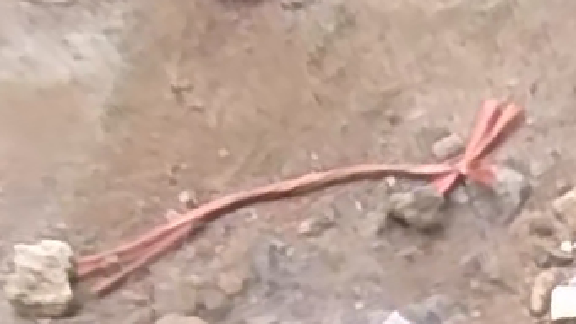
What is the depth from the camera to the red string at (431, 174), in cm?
60.2
